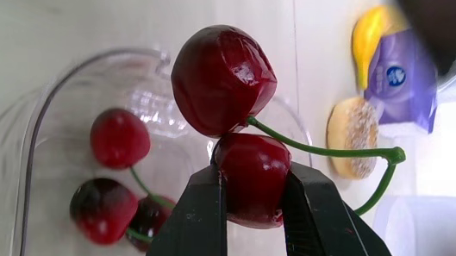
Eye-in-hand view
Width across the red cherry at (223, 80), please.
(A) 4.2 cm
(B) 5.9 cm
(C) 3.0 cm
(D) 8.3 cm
C
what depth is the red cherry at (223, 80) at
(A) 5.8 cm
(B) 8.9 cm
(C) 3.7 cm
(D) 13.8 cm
B
